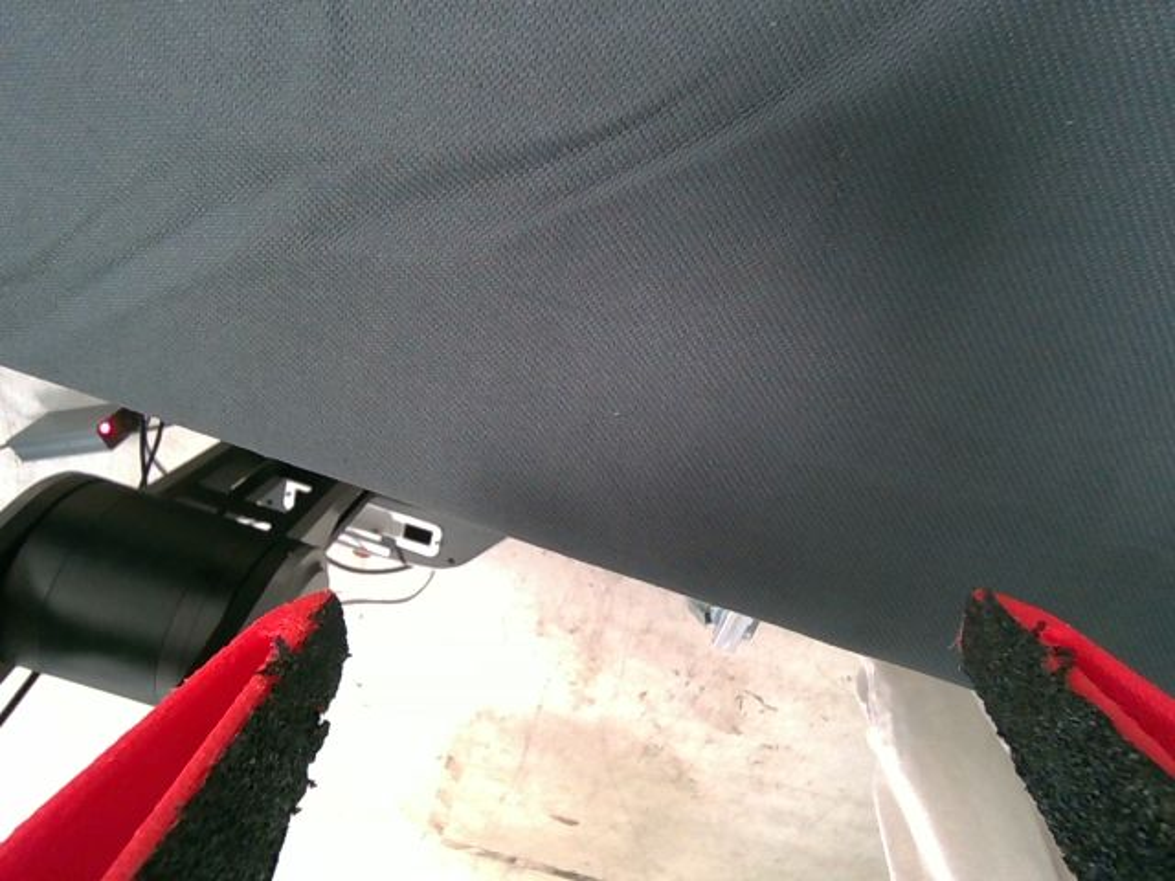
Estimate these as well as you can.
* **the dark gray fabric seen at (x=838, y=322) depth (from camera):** 12 cm
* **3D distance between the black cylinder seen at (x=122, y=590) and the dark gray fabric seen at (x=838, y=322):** 43 cm
